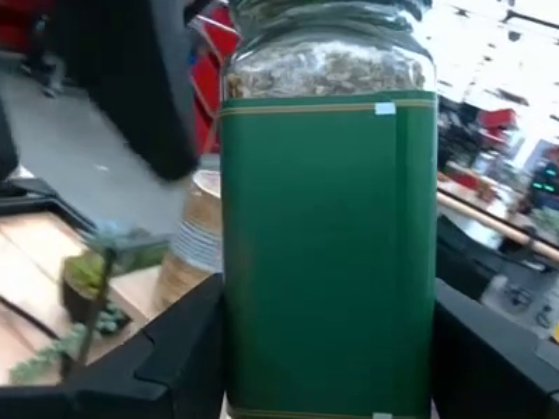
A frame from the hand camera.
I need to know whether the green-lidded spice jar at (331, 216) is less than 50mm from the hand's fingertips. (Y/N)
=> Y
